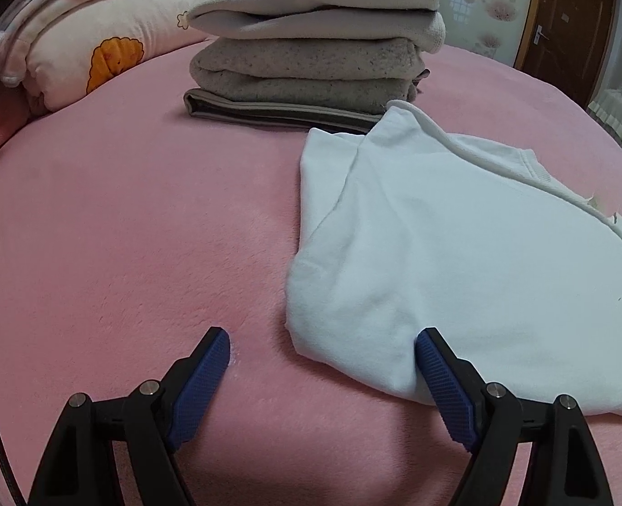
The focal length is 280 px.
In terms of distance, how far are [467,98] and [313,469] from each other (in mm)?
475

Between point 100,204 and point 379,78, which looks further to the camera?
point 379,78

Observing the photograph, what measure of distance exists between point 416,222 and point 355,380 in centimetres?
9.3

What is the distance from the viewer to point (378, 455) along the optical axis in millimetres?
87

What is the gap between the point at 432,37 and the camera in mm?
169

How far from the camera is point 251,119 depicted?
24.5cm

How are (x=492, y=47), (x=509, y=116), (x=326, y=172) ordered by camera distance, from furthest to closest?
(x=492, y=47) > (x=509, y=116) > (x=326, y=172)

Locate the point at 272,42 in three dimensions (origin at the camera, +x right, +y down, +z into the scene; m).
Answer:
(-0.041, -0.217, 0.227)

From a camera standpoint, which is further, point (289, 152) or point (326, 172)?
point (289, 152)

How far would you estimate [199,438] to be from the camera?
0.092 meters

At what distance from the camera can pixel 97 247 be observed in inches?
6.14

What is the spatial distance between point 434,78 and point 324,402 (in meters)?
0.518

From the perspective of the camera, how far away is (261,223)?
0.537ft

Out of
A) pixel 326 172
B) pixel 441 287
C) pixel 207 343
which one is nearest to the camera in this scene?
pixel 207 343

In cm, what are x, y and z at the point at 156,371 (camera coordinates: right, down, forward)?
(-7.5, 5.7, 11.1)

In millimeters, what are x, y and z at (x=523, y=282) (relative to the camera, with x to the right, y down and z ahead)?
(122, 16, 127)

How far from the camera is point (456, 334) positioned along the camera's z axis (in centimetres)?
11.3

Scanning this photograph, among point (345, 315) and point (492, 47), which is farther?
point (492, 47)

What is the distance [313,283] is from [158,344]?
0.084m

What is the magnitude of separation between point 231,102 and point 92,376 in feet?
0.872

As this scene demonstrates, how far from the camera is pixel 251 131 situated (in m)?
0.235

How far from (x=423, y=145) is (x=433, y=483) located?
219 mm

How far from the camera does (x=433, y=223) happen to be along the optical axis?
15.2 centimetres
